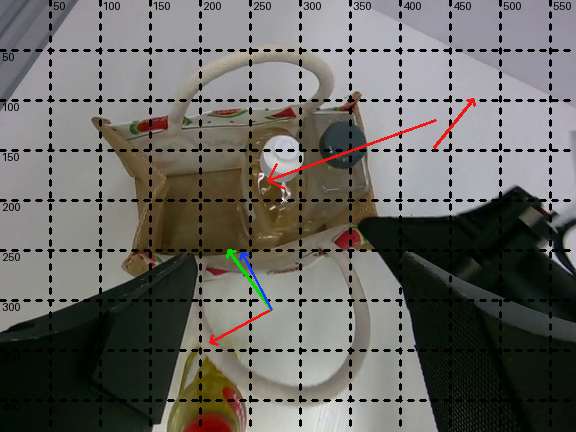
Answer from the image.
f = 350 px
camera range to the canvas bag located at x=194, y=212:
405 mm.
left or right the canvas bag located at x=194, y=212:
Left.
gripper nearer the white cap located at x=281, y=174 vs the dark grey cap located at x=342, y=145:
The white cap.
